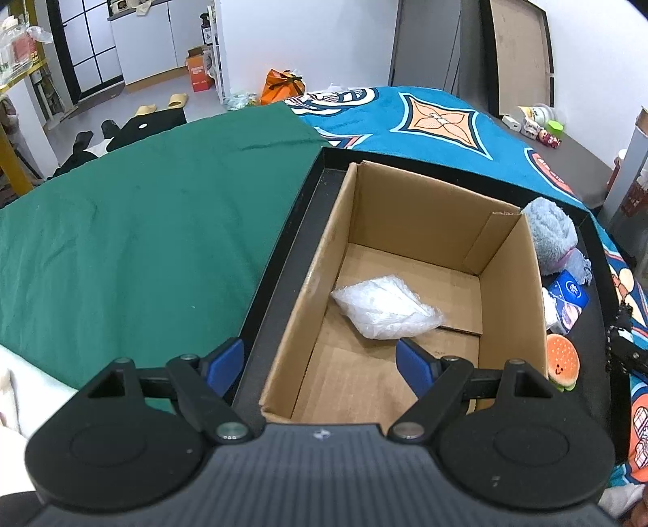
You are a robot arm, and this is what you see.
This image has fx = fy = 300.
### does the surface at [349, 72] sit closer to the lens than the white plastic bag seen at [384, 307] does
no

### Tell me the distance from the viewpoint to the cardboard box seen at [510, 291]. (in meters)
~0.190 meters

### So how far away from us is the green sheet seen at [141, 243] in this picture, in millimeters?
~305 millimeters

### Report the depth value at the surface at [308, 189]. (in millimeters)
~321 millimeters

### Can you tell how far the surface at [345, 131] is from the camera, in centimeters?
~43.7 centimeters

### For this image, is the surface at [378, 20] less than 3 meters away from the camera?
yes

